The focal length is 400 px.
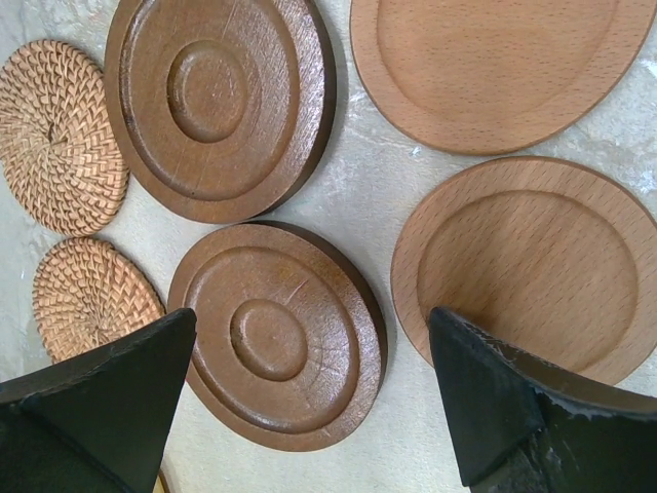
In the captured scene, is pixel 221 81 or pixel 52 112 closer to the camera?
pixel 221 81

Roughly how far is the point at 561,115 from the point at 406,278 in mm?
74

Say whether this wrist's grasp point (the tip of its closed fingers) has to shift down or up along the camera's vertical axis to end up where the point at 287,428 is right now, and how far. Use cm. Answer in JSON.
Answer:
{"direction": "down", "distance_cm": 5.9}

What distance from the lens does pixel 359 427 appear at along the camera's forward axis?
183 mm

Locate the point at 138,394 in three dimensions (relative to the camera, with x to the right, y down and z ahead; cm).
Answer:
(-5.1, 3.8, 10.3)

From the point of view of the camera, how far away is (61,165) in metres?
0.21

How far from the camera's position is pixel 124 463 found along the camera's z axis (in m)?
0.10

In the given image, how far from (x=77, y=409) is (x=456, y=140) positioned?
0.419ft

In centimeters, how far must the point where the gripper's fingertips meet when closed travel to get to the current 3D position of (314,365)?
3.7

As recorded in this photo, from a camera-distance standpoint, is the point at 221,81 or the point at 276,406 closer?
the point at 221,81

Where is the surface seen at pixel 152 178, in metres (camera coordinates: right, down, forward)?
(-0.083, -0.033, 0.182)

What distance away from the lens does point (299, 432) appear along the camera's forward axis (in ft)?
0.61

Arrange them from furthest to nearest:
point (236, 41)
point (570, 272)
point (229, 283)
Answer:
1. point (229, 283)
2. point (236, 41)
3. point (570, 272)

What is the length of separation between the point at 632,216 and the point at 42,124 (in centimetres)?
26.6

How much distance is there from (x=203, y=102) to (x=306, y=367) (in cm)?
12.3

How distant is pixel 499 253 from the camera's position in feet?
0.46

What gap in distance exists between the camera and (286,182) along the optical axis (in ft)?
0.52

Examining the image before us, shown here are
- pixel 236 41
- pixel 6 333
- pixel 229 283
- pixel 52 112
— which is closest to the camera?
pixel 236 41

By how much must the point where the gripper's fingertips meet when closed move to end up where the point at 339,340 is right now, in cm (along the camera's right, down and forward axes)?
(1.1, 1.3, 1.8)

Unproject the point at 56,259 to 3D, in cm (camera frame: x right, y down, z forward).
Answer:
(-16.0, 0.5, 22.8)

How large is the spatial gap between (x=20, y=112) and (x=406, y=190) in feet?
0.70

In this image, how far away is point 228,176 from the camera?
16.9 centimetres

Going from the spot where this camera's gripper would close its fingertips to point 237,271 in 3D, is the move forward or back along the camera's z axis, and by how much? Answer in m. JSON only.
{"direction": "forward", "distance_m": 0.031}

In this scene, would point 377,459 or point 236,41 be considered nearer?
point 236,41

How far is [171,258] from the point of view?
0.20m

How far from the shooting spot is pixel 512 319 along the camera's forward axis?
0.14 meters

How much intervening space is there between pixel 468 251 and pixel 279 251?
0.243ft
